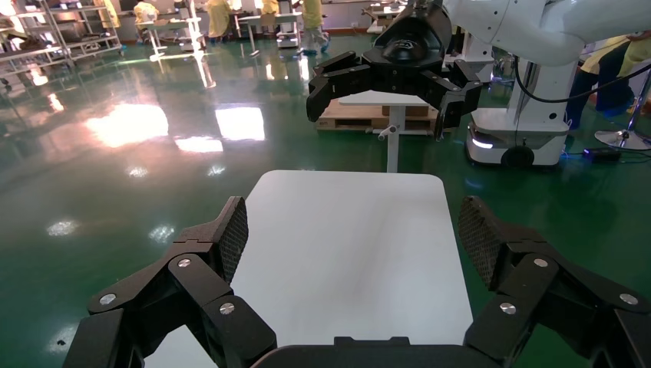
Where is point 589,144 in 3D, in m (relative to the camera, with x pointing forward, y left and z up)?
(2.415, -1.919, 0.319)

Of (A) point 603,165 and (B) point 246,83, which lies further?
(B) point 246,83

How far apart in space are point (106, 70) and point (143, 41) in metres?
1.49

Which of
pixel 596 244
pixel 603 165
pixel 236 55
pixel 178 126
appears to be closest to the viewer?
pixel 596 244

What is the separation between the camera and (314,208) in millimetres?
904

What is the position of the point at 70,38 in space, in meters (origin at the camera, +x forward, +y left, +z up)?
(5.286, 4.091, 2.392)

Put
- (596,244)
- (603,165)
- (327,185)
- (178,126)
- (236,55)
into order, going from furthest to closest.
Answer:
(236,55) → (178,126) → (603,165) → (596,244) → (327,185)

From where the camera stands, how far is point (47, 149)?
9.302 feet

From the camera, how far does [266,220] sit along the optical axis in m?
0.86

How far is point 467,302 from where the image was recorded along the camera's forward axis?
0.64 meters

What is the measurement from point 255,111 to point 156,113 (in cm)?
102.5

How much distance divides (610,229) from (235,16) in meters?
5.75

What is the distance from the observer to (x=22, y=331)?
1462 millimetres

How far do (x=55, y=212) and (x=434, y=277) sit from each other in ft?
8.06

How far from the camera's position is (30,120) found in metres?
3.31

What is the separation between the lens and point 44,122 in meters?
3.27

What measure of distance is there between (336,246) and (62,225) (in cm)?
208.8

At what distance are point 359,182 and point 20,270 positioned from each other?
1.93 meters

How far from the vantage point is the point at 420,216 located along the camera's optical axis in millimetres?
864

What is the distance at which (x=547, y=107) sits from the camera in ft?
6.13

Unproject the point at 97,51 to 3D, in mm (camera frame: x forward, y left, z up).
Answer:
(5505, 3802, 2274)

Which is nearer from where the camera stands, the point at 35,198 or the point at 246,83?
the point at 35,198

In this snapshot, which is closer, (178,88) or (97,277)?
(97,277)
